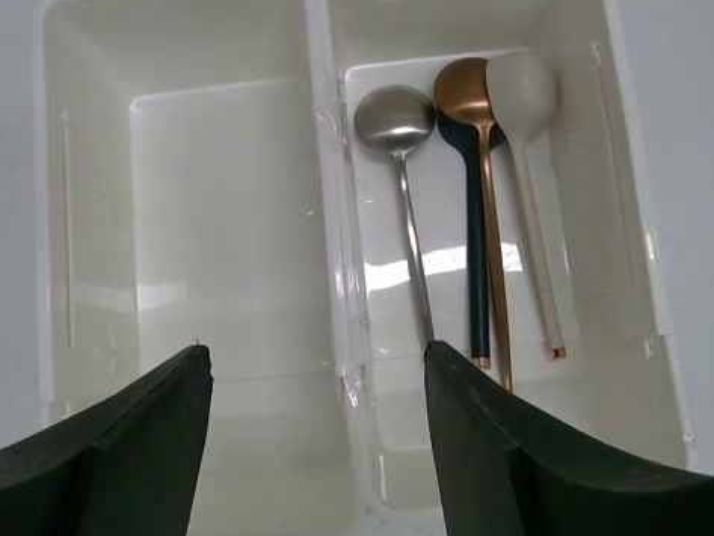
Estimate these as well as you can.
Q: Distance to the point at <379, 227> exceeds distance to the point at <510, 396> by how much? Use mm.
A: 254 mm
Q: Distance to the point at <32, 221> exceeds distance to the point at <263, 18> by how much? Use mm.
A: 53 mm
Q: Distance to the point at <397, 341> exceeds distance to the point at <621, 221> by how much? Use mm.
A: 64 mm
Q: Where along the depth axis is the point at <707, 117>, counting from the camera? Use mm.
A: 371 mm
Q: Kindly provide the distance between the point at <707, 117> and the point at <621, 221>. Use mm.
A: 143 mm
